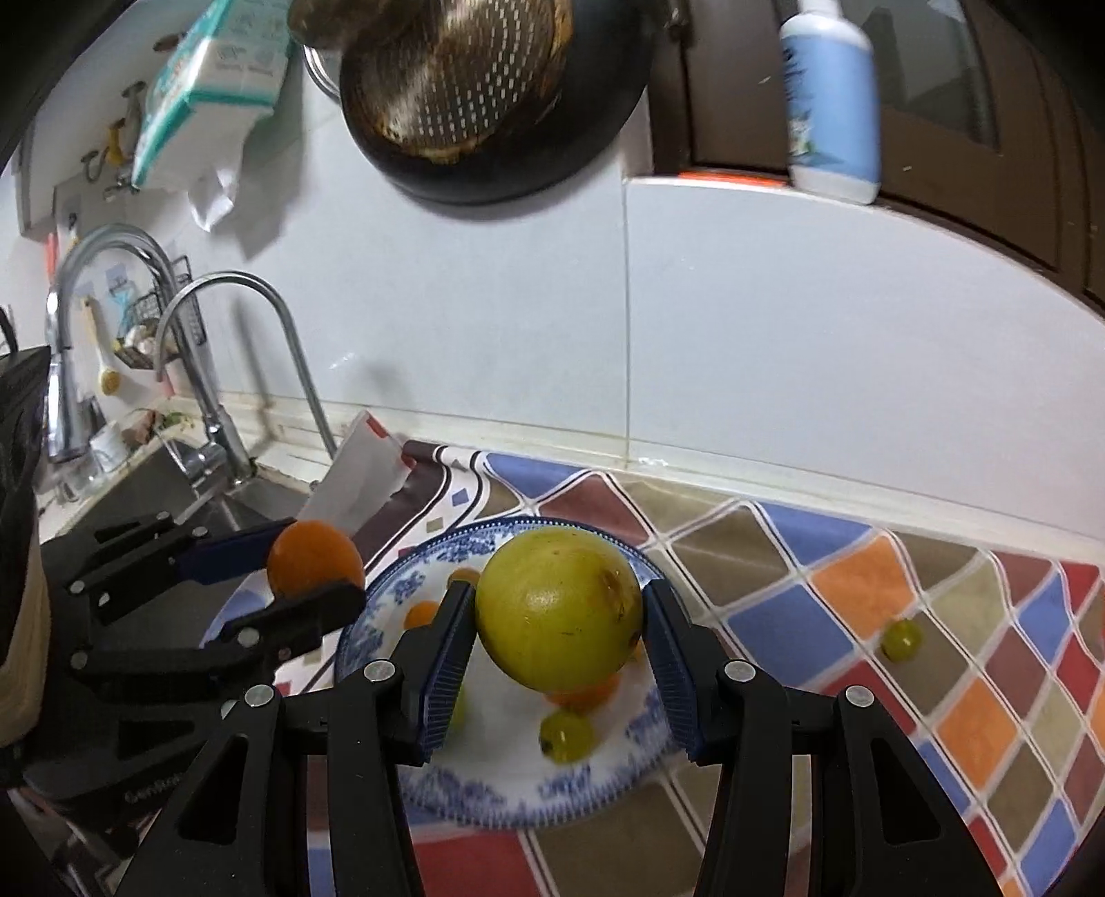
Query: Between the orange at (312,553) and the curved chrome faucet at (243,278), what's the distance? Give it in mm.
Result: approx. 225 mm
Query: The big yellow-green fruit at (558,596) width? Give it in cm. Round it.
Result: approx. 4 cm
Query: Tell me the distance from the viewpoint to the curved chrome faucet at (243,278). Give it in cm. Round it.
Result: approx. 21 cm
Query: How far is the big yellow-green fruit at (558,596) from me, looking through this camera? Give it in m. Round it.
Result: approx. 0.10 m
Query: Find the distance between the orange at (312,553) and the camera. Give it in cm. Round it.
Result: approx. 13 cm
